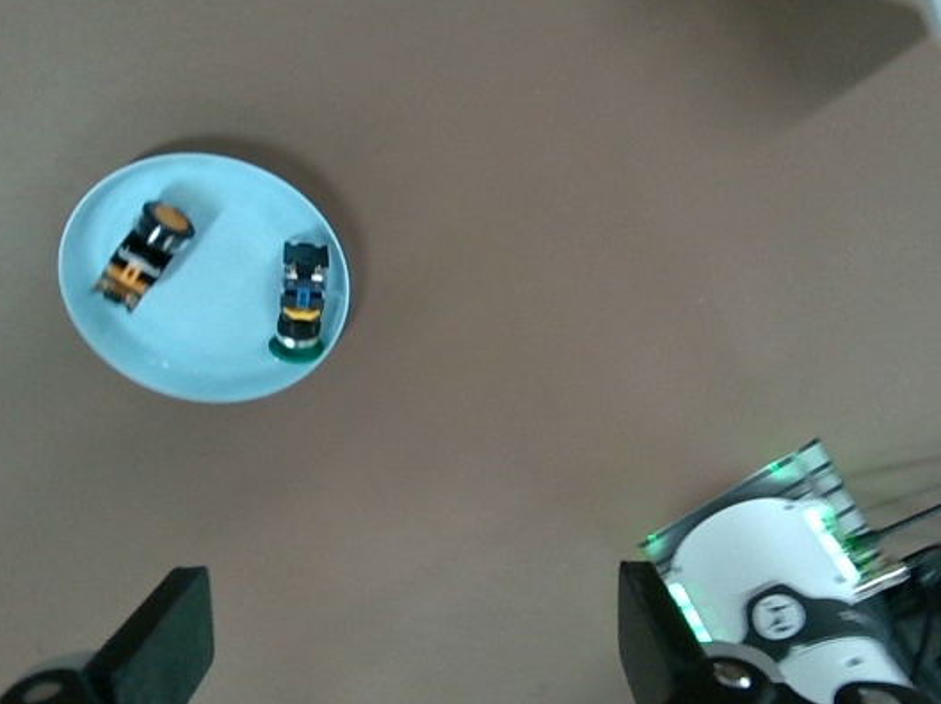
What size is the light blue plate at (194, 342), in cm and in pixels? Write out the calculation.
True size ~ 18.5 cm
Edge pixels: (59, 277), (347, 277)
Size in the image = 347 - 59 = 288 px
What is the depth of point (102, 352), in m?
0.470
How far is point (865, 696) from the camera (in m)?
0.096
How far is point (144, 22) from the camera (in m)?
0.390
